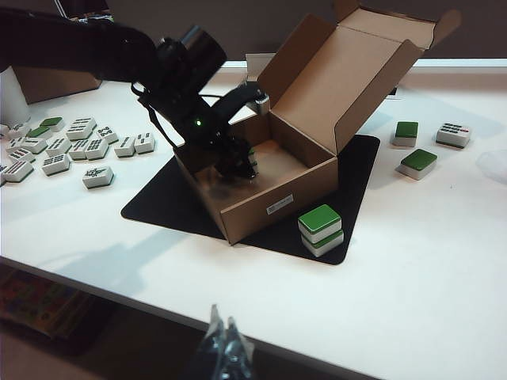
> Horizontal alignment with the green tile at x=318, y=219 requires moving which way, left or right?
Should be right.
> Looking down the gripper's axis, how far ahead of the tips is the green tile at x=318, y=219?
Still 29.5 centimeters.
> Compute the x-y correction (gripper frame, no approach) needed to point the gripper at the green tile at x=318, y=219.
Move the gripper 7.6 centimeters to the right and 18.1 centimeters down.
